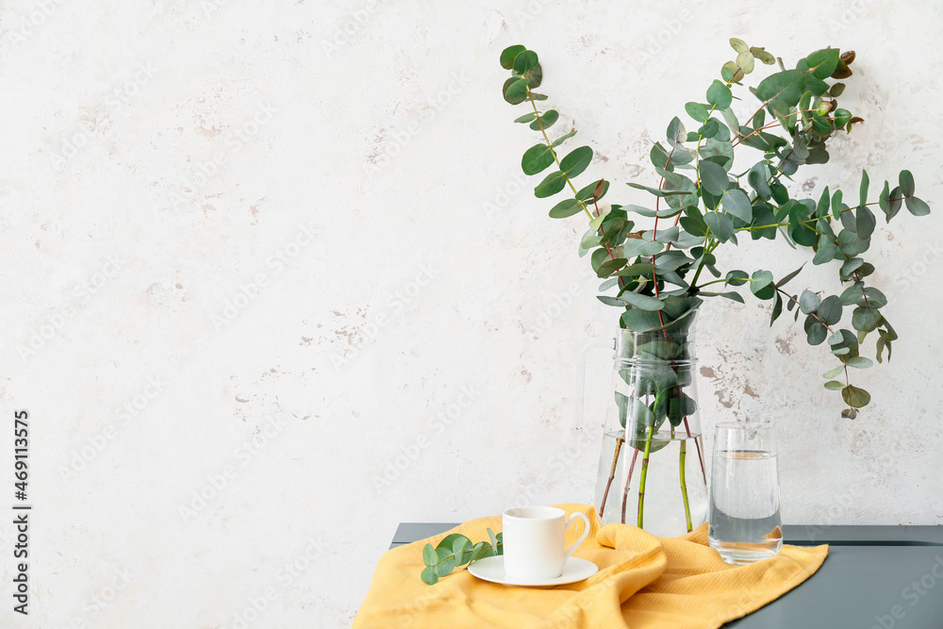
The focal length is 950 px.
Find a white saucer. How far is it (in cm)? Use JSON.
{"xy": [499, 576], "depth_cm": 82.5}
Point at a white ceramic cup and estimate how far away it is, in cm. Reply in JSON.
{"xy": [537, 541], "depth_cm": 81.5}
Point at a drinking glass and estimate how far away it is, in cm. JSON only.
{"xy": [745, 493], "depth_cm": 88.3}
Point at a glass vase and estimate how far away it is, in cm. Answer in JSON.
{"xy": [653, 435], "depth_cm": 93.3}
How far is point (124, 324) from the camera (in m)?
1.088
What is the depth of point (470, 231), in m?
1.082
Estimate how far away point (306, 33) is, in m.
1.078
